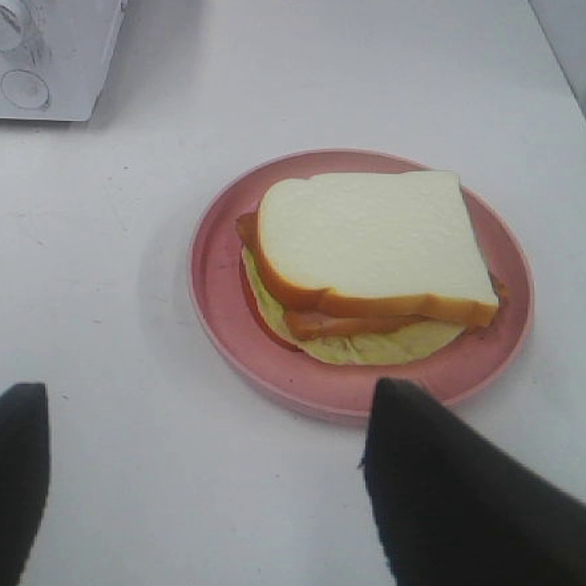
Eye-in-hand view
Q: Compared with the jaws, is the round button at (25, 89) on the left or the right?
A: left
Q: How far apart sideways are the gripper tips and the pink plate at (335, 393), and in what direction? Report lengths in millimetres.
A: right by 79
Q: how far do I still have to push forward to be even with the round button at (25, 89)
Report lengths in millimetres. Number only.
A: 418
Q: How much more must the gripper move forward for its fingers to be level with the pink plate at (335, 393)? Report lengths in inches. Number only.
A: 9.0
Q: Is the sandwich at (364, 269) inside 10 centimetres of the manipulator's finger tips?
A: no
